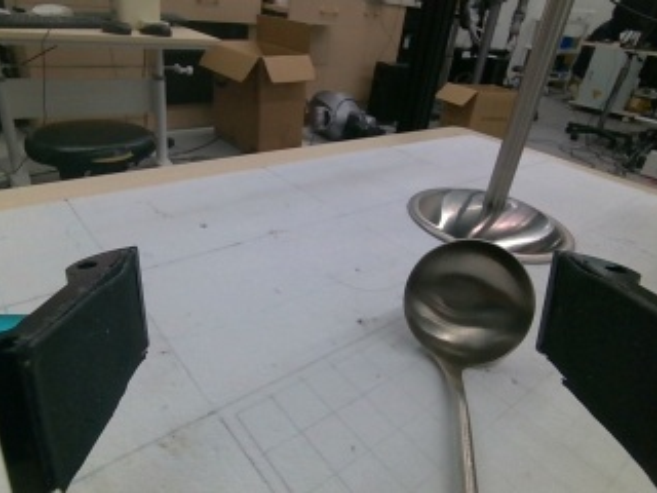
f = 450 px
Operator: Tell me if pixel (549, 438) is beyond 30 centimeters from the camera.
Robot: No.
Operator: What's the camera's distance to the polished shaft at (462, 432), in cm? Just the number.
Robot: 21.1
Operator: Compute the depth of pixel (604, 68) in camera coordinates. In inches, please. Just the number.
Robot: 147.9
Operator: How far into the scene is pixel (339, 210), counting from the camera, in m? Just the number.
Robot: 0.412
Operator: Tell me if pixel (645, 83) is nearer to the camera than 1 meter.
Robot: No.
